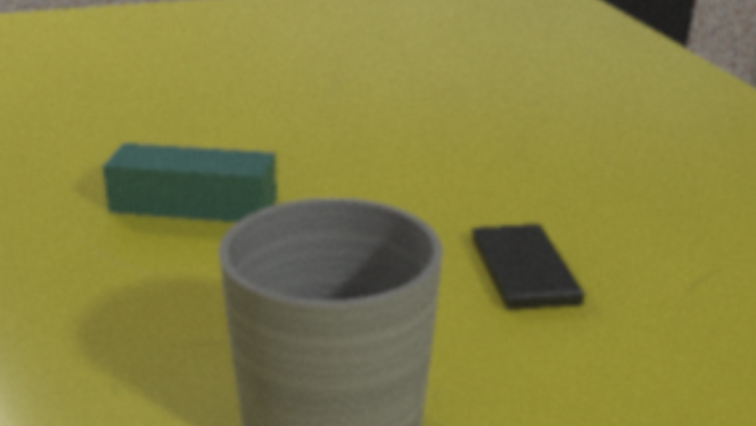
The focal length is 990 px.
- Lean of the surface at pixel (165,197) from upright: 0°
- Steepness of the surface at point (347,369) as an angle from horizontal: 87°
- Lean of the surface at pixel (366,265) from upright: 3°
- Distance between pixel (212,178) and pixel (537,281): 14.3 cm
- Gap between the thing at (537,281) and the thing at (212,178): 8.8 cm
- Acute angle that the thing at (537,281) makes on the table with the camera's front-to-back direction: 9°
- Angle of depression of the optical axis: 27°
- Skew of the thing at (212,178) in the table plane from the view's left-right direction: 8°
